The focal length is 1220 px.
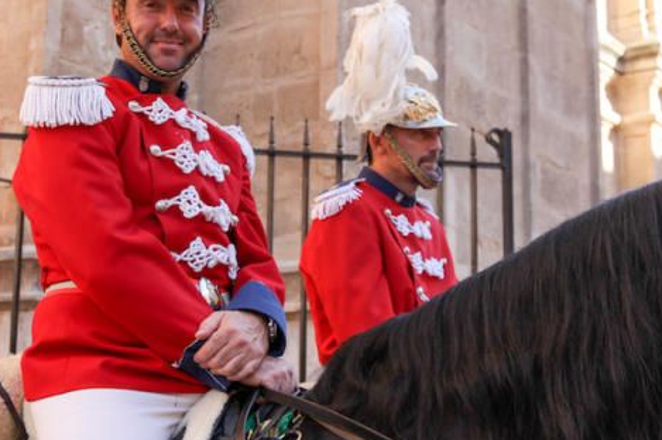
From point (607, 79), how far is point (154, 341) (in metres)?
18.4

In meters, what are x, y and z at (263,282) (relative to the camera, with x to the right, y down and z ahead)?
(-0.16, 0.15, 2.89)

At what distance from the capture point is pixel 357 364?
8.23 feet

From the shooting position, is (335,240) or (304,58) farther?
(304,58)

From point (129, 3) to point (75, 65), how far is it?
399 centimetres

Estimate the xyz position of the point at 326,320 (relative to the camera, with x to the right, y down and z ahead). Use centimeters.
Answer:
(-2, 36, 443)

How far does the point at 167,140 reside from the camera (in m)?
2.87

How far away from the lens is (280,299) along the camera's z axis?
9.78ft

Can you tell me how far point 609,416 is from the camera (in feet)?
7.24

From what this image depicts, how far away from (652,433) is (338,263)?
90.2 inches

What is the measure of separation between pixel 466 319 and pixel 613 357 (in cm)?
29

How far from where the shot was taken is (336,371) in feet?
8.38

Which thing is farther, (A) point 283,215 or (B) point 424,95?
(A) point 283,215

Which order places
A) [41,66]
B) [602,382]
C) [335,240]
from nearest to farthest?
[602,382], [335,240], [41,66]

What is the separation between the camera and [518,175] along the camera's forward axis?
845cm

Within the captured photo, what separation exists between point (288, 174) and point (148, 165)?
14.3 ft

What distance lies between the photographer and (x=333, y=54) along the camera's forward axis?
23.2 ft

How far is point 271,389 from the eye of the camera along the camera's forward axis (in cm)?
256

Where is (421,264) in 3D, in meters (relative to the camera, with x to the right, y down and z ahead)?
(0.34, 0.17, 4.67)

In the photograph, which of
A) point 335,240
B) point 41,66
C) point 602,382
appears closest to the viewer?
point 602,382

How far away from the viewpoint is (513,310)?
90.9 inches

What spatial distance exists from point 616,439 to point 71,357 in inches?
45.6
